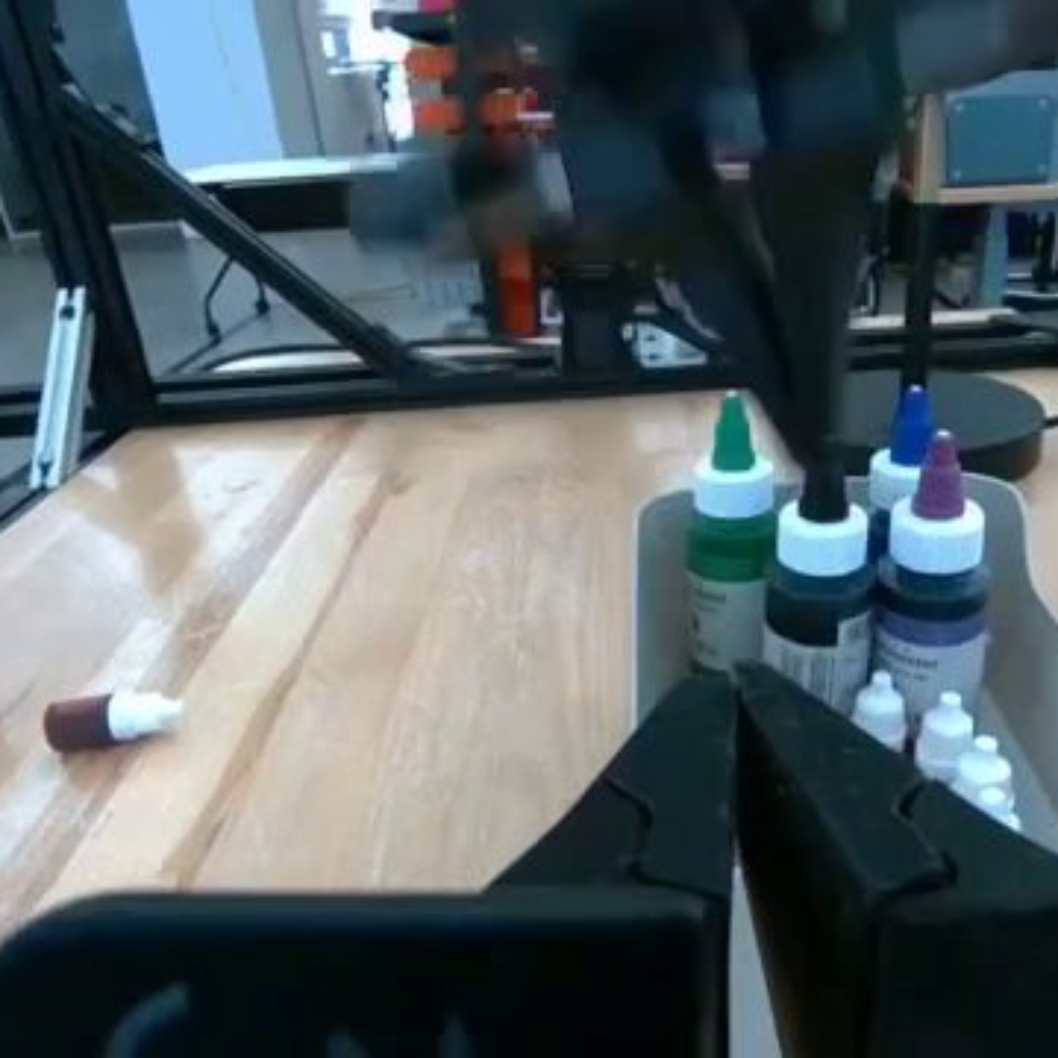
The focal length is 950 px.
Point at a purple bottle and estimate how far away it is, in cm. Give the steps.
Position in the image: (936, 583)
Edges: (927, 710), (940, 434)
Apparent span = sqrt((940 - 927)^2 + (710 - 434)^2) = 276 px
Physical span ≈ 8.5 cm
Depth = focal length * physical span / apparent span = 950 * 8.5 / 276 = 29.3 cm
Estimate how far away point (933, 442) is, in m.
0.28
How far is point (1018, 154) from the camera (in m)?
1.99
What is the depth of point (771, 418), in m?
0.23
